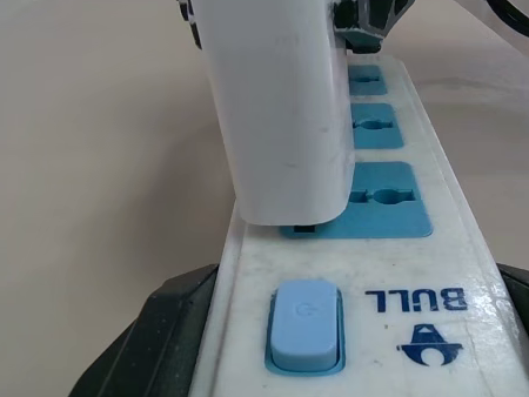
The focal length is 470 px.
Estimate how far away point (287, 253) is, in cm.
9.5
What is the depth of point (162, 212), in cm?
16.5
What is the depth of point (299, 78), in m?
0.075
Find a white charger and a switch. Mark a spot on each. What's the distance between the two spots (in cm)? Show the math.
White charger: at (273, 93), depth ~ 7.7 cm
Switch: at (305, 329), depth ~ 7.5 cm
Gap in the image plane ~ 3.9 cm
Depth gap = 7.7 - 7.5 = 0.2 cm
Straight-line distance = sqrt(gap in the image plane**2 + depth gap**2) = sqrt(3.9**2 + 0.2**2) = 3.9 cm
